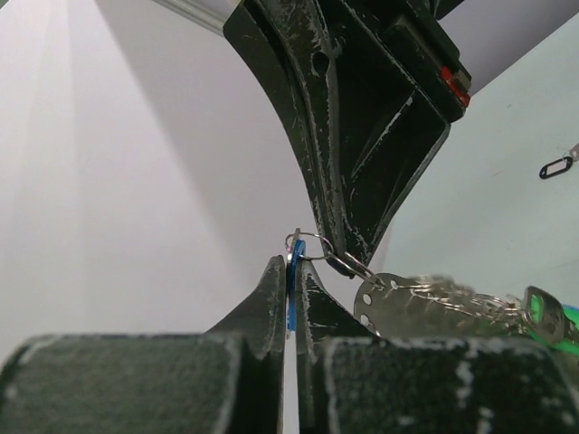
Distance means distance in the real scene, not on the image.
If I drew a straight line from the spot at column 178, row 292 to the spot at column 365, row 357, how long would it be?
roughly 72.1 centimeters

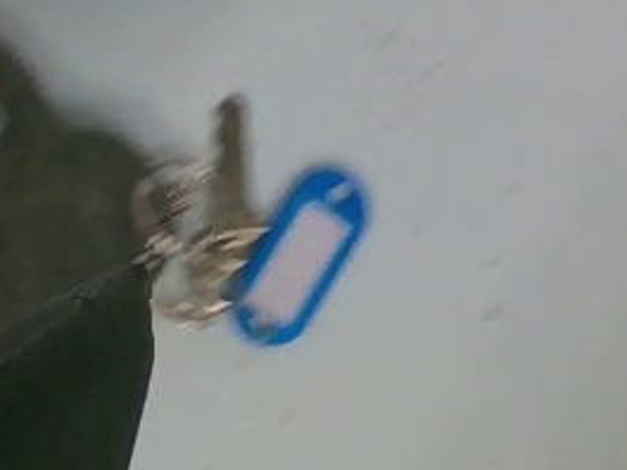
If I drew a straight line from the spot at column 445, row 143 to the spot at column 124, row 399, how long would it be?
roughly 15.2 centimeters

